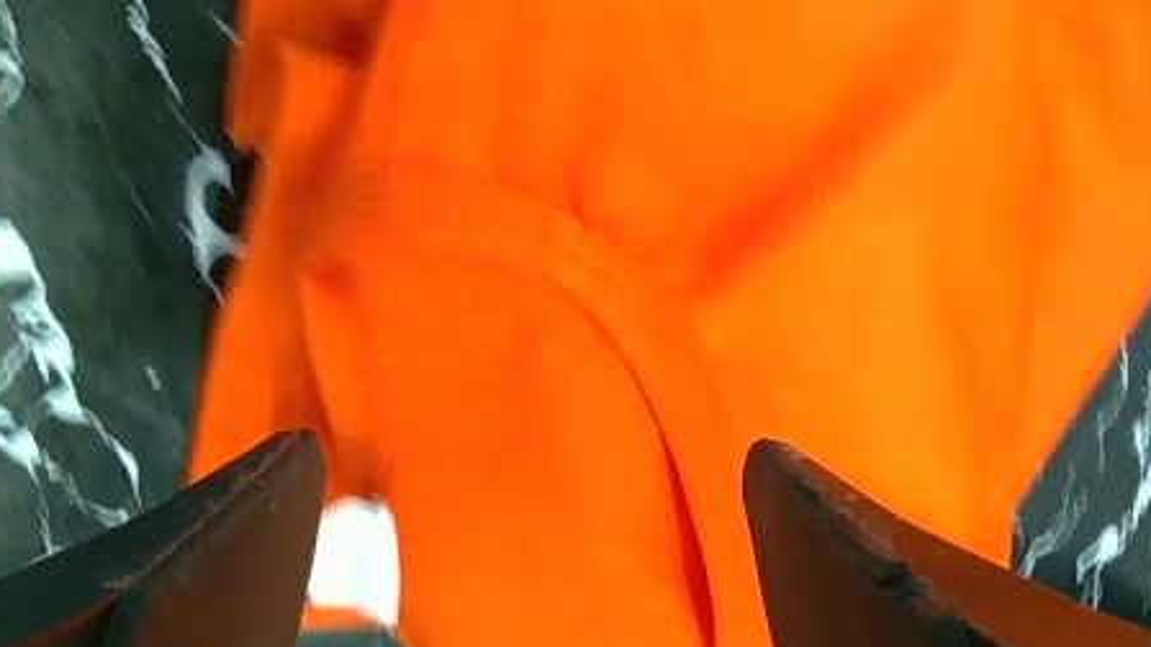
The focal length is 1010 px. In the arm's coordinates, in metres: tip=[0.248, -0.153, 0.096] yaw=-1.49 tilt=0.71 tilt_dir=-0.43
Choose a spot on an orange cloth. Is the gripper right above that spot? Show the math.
Orange cloth: at (723, 83)
Where the gripper would land: (429, 368)
Gap right in the image ≈ 0.068 m
Gap up in the image ≈ 0.055 m
Image right, in the arm's axes = (cos(yaw), sin(yaw)) = (cos(-1.49), sin(-1.49)) = (0.081, -0.997)
Image up, in the arm's axes = (-sin(yaw), cos(yaw)) = (0.997, 0.081)
Move = gap right * image right + gap up * image up = 0.068 * (0.081, -0.997) + 0.055 * (0.997, 0.081) = (0.060, -0.063) m
Goal = tip + move = (0.248, -0.153) + (0.060, -0.063) = (0.308, -0.216) m
Distance to move = sqrt(0.060^2 + (-0.063)^2) = 0.087 m
Lined up (within 0.02 m)? 0.087 >= 0.02, so no
